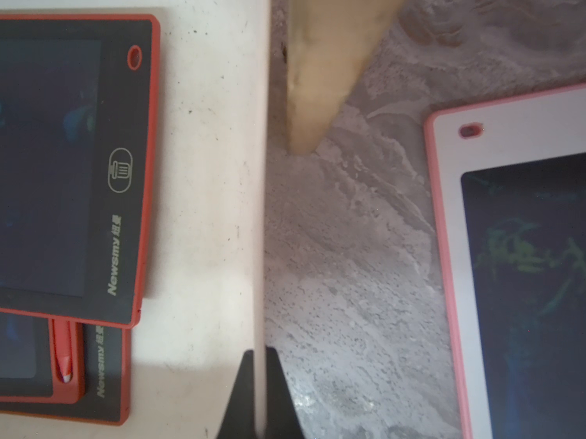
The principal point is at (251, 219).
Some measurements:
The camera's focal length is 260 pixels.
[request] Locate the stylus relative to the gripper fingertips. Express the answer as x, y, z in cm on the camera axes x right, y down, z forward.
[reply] [-9.8, 0.5, 3.7]
